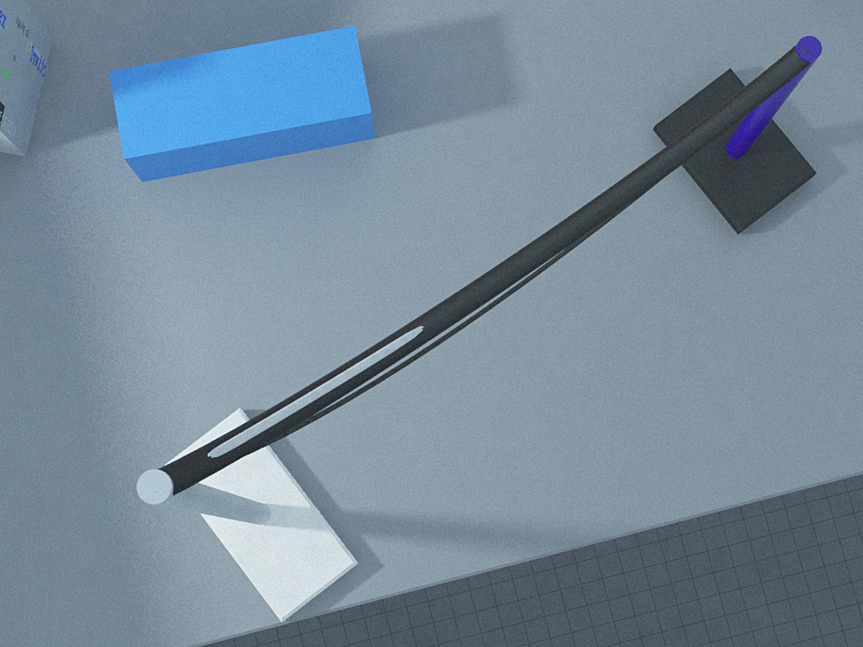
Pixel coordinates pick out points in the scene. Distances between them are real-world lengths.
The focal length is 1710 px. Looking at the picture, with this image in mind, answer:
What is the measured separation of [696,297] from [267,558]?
0.336 meters

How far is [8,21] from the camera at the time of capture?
1076 mm

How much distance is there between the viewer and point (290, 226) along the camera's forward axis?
3.820 feet

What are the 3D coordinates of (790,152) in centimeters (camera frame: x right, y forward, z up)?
(24.2, 115.5, 11.5)

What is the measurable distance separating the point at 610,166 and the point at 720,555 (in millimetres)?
897

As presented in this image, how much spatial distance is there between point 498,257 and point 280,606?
0.274 m

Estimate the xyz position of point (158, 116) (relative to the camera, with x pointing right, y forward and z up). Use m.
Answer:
(-0.176, 1.105, 0.133)

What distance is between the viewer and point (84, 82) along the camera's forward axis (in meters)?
1.179

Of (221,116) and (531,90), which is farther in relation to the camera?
(531,90)

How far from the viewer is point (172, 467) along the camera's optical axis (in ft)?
2.335

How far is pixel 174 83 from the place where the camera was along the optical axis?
110.8 cm

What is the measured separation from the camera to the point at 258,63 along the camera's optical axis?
1.110m

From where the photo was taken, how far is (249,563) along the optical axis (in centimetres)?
111.9

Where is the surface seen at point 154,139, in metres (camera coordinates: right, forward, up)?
(-0.179, 1.103, 0.119)

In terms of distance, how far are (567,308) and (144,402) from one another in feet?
0.954

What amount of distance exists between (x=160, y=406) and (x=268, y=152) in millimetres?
186

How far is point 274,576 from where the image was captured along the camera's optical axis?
3.666 ft

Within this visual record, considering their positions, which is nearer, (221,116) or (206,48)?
(221,116)

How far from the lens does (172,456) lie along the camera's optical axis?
3.751 feet

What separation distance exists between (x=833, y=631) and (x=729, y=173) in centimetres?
94.8
